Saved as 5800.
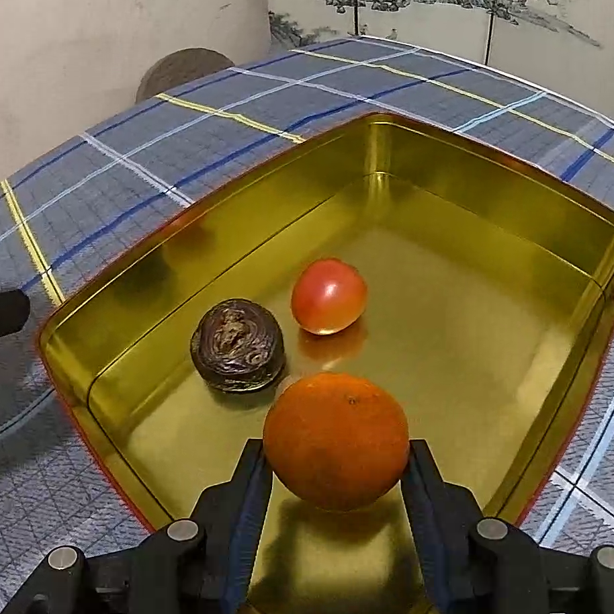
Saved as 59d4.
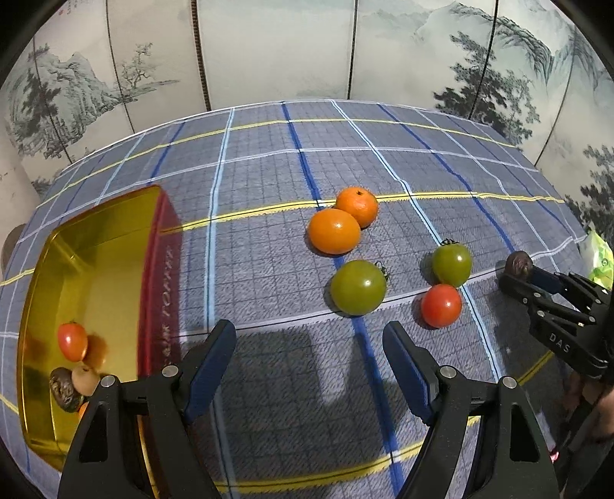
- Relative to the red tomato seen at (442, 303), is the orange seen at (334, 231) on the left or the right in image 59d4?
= left
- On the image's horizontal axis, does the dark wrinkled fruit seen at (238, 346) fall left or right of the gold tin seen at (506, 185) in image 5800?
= left
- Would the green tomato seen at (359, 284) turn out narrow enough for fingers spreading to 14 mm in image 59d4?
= no
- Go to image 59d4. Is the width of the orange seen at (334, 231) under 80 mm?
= yes
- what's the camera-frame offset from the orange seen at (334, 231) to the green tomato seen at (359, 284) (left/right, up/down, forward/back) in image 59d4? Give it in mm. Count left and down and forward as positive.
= [-12, 35, -31]
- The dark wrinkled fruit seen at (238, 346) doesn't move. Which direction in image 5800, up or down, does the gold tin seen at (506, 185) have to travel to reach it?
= down
